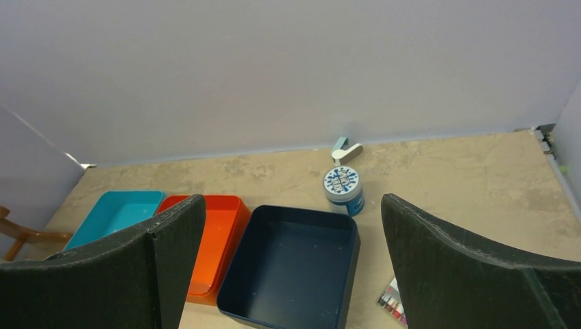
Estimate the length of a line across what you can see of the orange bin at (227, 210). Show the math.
True size: about 19.3 cm
Opposite edges: (210, 304), (229, 195)
Apparent size = sqrt((229 - 210)^2 + (304 - 195)^2) = 111 px
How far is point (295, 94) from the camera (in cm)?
56.4
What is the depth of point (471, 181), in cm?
50.4
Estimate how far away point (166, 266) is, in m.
0.104
